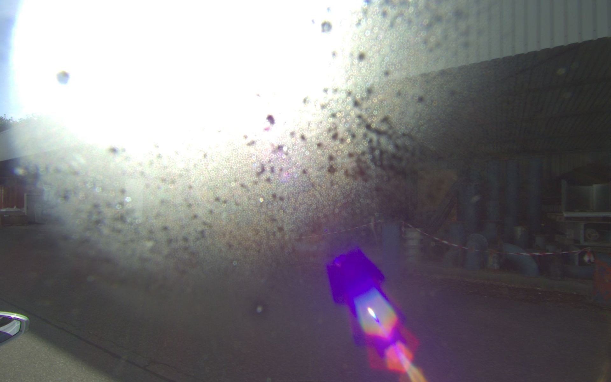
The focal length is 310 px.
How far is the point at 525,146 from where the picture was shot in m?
16.3

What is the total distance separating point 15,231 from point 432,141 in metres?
20.9

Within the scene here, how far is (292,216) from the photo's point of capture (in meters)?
8.31

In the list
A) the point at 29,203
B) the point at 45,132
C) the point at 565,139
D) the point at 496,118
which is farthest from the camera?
the point at 29,203

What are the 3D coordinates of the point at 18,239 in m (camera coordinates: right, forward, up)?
(-11.01, 11.97, -1.56)

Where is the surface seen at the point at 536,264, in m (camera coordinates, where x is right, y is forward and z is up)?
(4.30, 5.84, -1.21)

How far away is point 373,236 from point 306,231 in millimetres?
2347

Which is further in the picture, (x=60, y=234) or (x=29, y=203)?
(x=29, y=203)

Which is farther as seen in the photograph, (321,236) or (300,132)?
(300,132)

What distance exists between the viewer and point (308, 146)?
18975mm

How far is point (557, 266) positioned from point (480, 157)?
14255 mm

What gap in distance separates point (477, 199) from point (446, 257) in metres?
2.38

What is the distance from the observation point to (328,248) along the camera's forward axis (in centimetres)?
790

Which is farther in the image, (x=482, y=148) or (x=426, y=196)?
(x=482, y=148)

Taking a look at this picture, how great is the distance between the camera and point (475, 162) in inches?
727

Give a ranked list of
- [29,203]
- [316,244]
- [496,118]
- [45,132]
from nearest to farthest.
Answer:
[316,244]
[496,118]
[45,132]
[29,203]

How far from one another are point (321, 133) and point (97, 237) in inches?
426

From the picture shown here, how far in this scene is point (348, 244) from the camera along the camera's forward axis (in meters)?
10.3

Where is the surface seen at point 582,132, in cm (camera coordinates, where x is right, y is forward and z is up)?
(1214, 1373, 272)

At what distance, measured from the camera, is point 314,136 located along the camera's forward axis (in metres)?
16.8

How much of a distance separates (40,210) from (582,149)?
103ft

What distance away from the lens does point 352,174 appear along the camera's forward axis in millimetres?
22426

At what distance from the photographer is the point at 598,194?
23.1 ft
